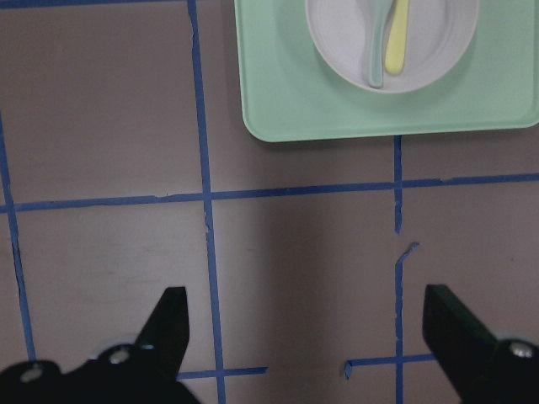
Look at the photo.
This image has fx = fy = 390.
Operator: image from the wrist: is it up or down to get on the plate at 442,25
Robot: up
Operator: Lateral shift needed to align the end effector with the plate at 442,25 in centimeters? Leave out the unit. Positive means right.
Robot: 18.2
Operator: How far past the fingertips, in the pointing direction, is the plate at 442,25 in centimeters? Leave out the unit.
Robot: 36.7
